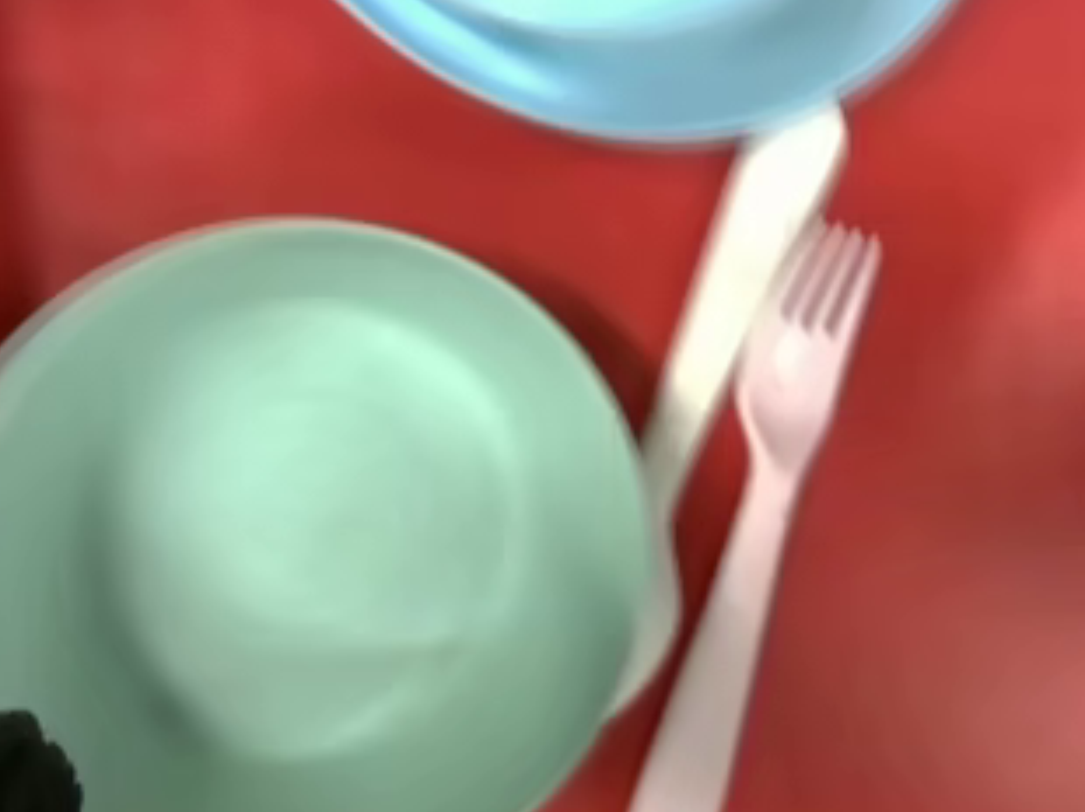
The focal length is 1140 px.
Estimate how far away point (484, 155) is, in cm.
24.4
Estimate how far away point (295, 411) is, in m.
0.234
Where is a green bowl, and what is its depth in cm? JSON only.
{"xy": [285, 554], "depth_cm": 23.4}
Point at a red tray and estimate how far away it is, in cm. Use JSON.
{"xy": [152, 92], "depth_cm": 22.5}
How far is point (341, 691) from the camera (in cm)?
23.7
